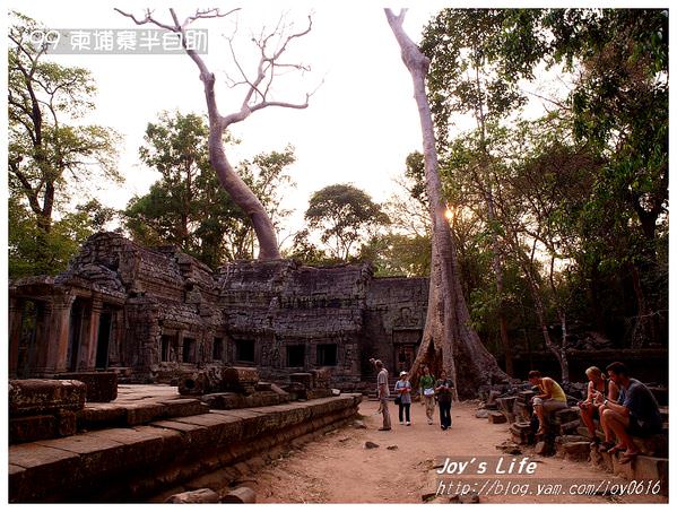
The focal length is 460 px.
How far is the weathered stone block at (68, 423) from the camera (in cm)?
367.0
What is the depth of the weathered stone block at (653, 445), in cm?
403.9
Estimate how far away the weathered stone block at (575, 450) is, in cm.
543.9
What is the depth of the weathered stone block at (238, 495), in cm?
363.1
